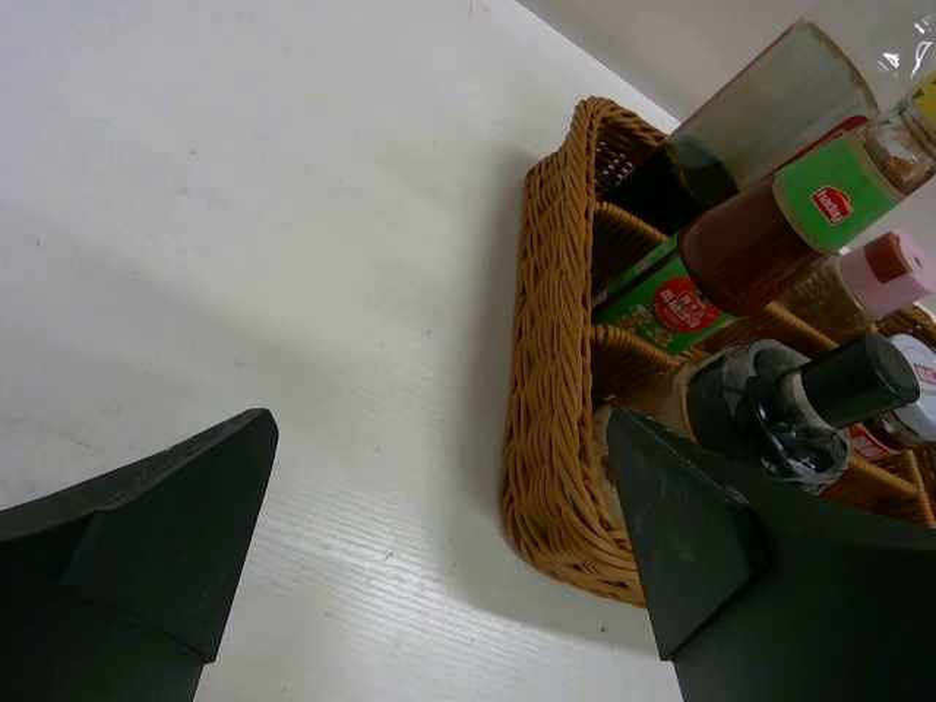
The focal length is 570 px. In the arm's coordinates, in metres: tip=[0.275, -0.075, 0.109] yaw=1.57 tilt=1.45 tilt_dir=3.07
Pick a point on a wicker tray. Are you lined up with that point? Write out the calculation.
Wicker tray: at (571, 361)
Where the gripper would land if it went straight down: (319, 516)
Offset right in the image ≈ 0.080 m
Offset up in the image ≈ 0.061 m
Image right, in the arm's axes = (cos(yaw), sin(yaw)) = (cos(1.57), sin(1.57)) = (0.001, 1.000)
Image up, in the arm's axes = (-sin(yaw), cos(yaw)) = (-1.000, 0.001)
Move = offset right * image right + offset up * image up = 0.080 * (0.001, 1.000) + 0.061 * (-1.000, 0.001) = (-0.061, 0.080) m
New position = tip + move = (0.275, -0.075) + (-0.061, 0.080) = (0.214, 0.005) m
Length of the move = sqrt((-0.061)^2 + 0.080^2) = 0.101 m
Lined up (within 0.02 m)? 0.101 >= 0.02, so no
